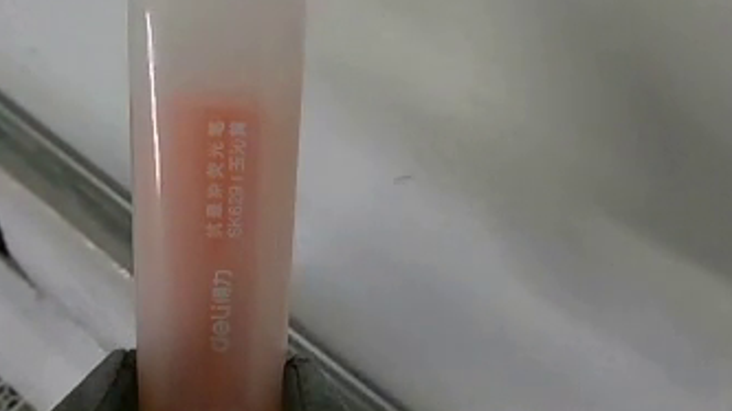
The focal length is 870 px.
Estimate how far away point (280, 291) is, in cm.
12.6
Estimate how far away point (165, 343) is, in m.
0.128
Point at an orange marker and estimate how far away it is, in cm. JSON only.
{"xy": [216, 198], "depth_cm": 11.7}
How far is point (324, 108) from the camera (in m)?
0.218
